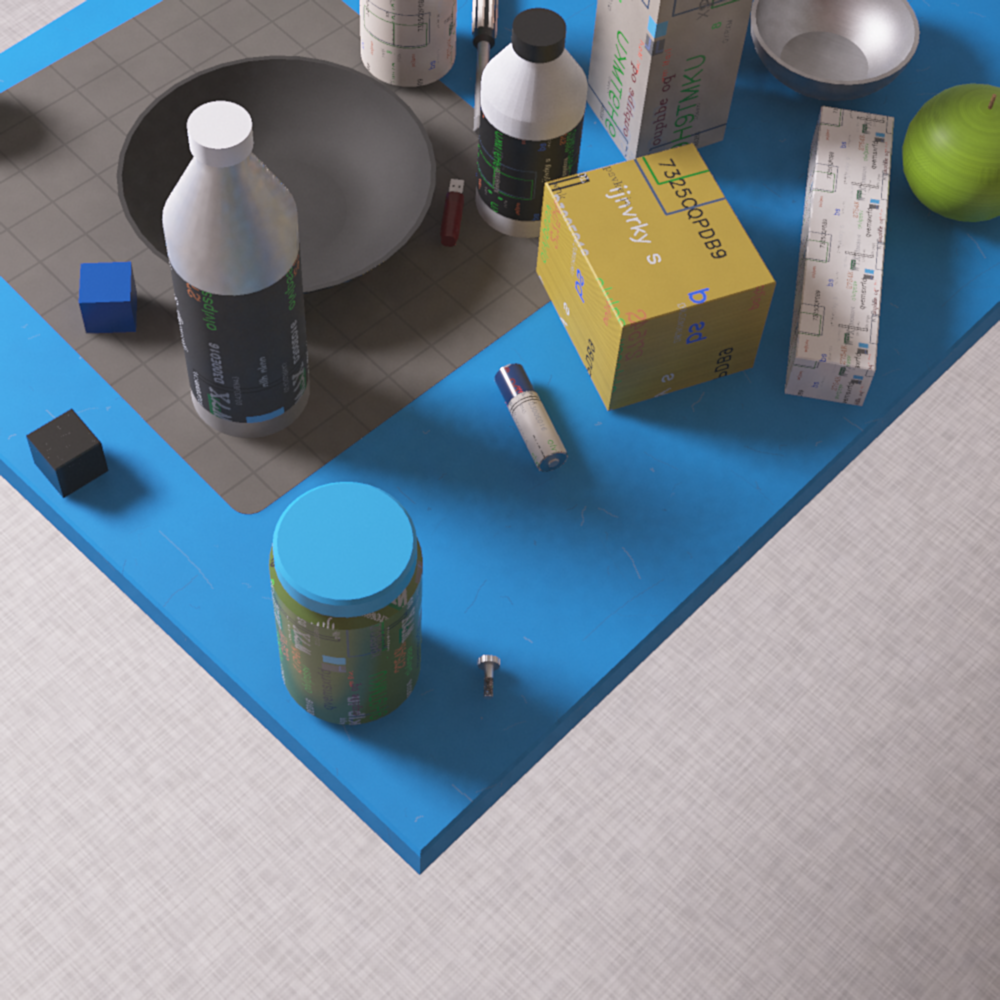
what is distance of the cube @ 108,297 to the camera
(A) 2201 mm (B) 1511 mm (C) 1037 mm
C
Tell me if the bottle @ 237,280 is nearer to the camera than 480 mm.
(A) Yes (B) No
B
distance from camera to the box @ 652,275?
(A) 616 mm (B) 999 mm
B
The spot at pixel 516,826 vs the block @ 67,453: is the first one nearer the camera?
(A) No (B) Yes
A
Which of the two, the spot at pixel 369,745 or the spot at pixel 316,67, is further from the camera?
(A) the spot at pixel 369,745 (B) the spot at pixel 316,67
B
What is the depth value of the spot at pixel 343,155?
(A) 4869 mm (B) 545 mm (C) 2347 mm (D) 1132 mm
D
